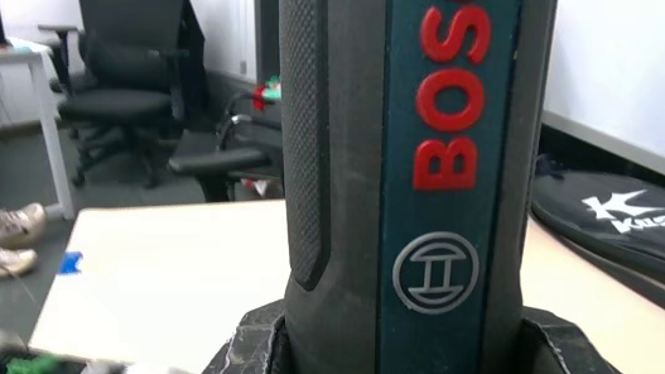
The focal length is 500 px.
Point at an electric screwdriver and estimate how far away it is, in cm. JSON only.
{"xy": [415, 60], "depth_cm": 5.7}
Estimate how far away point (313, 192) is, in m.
0.064
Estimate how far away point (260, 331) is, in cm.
7.5
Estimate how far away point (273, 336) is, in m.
0.074
